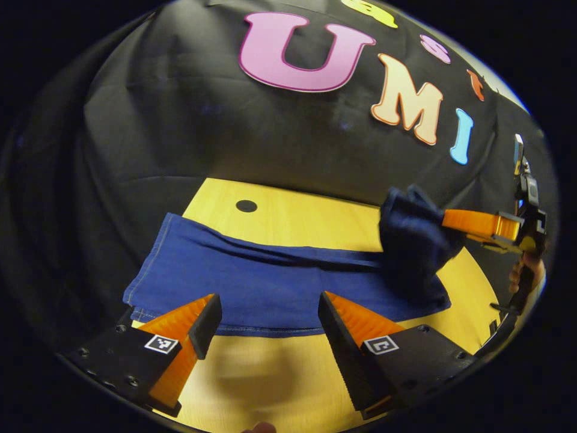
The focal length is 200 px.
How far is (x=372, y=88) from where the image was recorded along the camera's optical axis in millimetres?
362

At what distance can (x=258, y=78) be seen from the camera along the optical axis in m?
0.342

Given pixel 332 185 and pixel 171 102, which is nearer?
pixel 171 102

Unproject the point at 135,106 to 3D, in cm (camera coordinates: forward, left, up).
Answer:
(31.1, 40.6, 35.1)

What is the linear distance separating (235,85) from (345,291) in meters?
0.562

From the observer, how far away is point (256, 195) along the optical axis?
0.540 m

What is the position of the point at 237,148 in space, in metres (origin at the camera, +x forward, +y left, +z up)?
(0.487, 0.138, 0.213)

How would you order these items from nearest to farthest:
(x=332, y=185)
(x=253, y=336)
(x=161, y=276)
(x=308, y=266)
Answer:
1. (x=253, y=336)
2. (x=161, y=276)
3. (x=308, y=266)
4. (x=332, y=185)

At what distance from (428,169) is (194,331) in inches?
30.99

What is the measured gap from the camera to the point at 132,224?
516 mm

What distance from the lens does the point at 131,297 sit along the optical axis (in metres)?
0.180

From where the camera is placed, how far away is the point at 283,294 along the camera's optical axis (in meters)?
0.277

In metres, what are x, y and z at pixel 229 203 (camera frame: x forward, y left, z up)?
(0.479, 0.151, 0.038)

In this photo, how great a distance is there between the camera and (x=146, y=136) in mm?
388

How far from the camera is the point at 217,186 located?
54.0 centimetres

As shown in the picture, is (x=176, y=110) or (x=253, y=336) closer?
(x=253, y=336)

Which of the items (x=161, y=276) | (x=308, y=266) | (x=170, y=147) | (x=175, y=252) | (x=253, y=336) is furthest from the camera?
(x=170, y=147)

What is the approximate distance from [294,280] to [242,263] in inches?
3.74

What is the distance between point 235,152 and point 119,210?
1.480 ft

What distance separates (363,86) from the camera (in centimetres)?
36.1

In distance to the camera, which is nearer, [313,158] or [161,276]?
[161,276]

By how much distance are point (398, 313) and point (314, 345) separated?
187 millimetres

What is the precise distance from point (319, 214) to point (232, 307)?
37.4 centimetres
